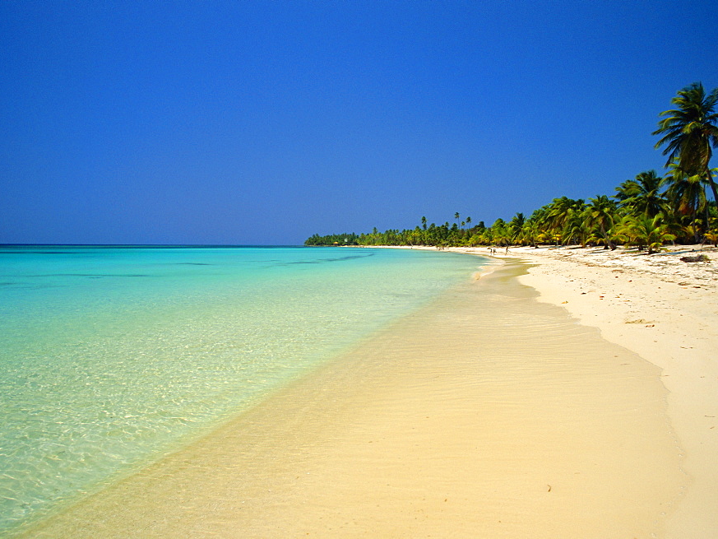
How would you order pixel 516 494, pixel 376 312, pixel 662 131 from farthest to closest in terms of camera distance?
pixel 662 131, pixel 376 312, pixel 516 494

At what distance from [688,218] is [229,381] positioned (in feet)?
158

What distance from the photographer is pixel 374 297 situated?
16033 mm

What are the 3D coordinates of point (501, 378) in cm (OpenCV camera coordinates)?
(213, 163, 564)

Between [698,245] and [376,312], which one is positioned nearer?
[376,312]

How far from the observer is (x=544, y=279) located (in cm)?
2050

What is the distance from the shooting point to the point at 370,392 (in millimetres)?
5517

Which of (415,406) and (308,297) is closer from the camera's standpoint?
(415,406)

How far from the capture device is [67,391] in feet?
19.8

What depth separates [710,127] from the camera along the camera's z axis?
28.1 m

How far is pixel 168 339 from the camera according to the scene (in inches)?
363

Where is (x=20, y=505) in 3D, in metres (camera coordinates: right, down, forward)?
(-2.87, 2.01, 3.43)

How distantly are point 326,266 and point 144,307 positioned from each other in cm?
3124

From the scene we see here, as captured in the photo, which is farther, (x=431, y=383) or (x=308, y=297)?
(x=308, y=297)

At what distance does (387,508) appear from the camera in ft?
9.61

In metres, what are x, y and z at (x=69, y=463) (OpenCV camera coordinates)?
(-2.92, 1.97, 4.06)

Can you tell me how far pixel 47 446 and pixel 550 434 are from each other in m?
5.41

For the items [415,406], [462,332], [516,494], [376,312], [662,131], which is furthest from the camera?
[662,131]

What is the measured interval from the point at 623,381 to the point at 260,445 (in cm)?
483

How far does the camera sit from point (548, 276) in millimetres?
21703

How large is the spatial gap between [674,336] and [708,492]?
5.67 m

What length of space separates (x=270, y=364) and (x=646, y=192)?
51204mm

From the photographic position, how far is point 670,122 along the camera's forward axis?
30410 millimetres
